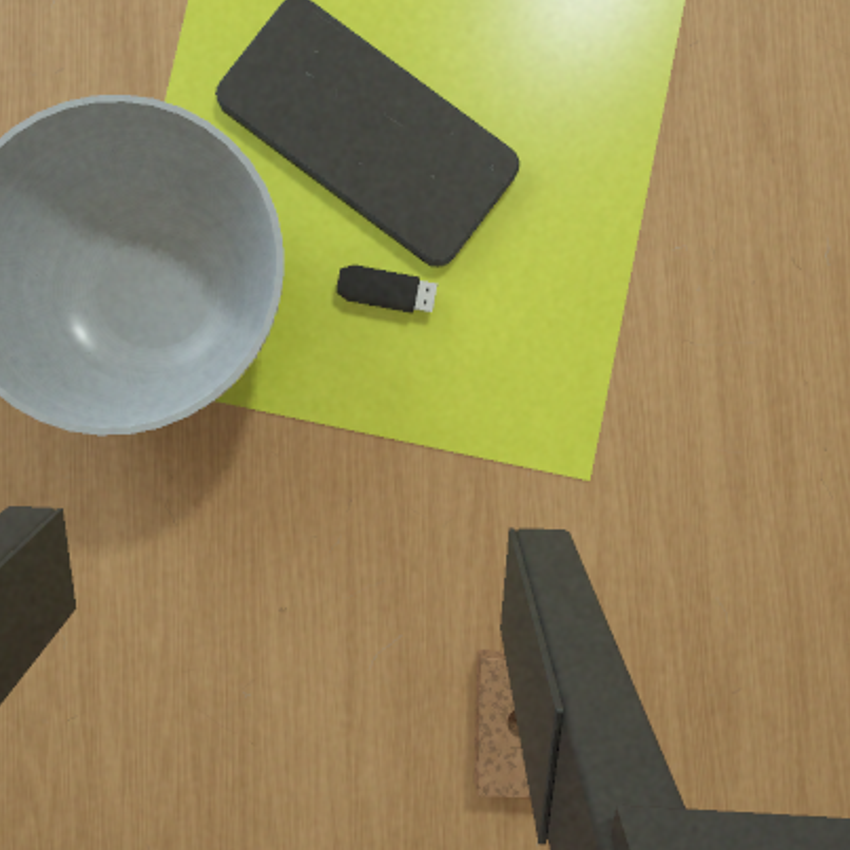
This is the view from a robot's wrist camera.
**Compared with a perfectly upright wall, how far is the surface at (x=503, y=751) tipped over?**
Approximately 90°.

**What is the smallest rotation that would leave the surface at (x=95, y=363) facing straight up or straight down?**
Approximately 41°.

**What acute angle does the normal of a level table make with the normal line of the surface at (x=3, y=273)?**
Approximately 61°.

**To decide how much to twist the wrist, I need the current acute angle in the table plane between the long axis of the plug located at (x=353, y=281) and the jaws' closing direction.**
Approximately 9°.

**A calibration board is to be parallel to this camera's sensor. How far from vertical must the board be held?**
Approximately 87°.

